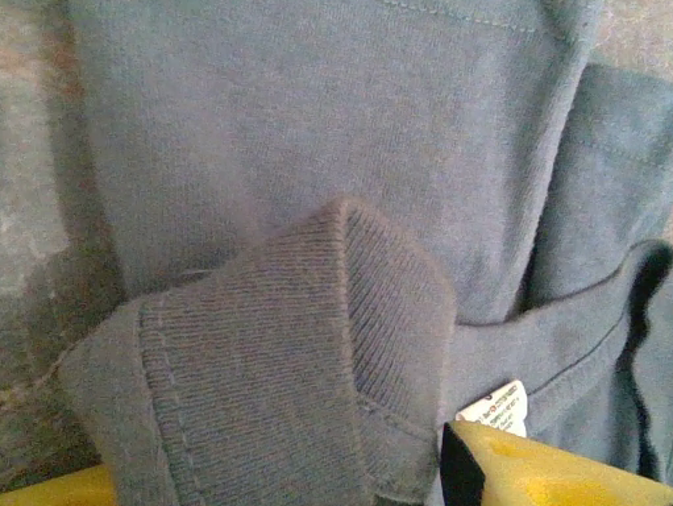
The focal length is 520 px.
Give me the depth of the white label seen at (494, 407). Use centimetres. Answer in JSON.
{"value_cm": 12.6}
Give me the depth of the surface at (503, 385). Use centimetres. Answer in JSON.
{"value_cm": 13.2}
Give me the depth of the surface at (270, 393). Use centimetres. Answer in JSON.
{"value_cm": 6.2}
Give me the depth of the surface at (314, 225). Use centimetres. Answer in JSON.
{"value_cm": 6.9}
